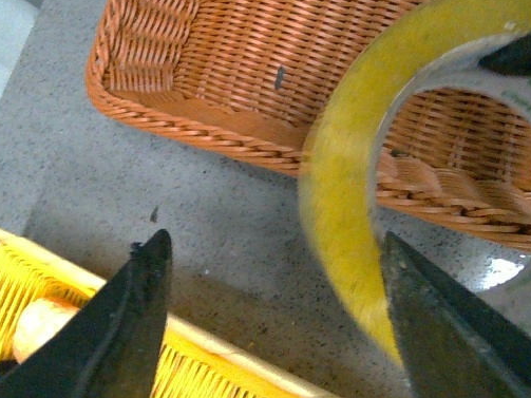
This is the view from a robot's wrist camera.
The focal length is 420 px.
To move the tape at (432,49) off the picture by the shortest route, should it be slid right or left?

Right

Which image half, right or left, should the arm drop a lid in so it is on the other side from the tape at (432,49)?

Left

